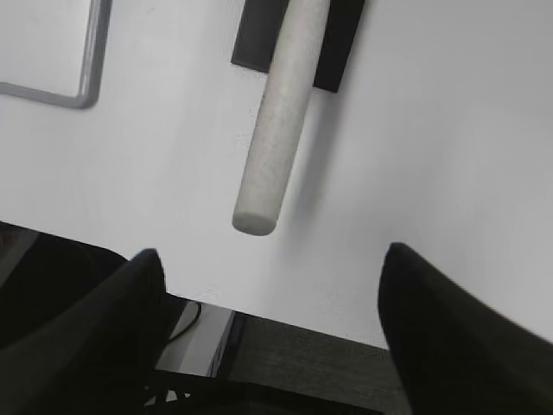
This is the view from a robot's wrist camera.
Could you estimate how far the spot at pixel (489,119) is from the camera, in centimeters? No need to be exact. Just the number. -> 31
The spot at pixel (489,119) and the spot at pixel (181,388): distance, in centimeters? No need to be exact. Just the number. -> 35
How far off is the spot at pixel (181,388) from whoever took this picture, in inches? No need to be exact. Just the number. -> 16
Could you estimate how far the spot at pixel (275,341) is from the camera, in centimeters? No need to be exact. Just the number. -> 113
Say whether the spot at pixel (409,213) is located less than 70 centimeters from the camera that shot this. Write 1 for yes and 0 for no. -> 1
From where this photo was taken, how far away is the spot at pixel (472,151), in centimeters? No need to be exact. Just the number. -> 32
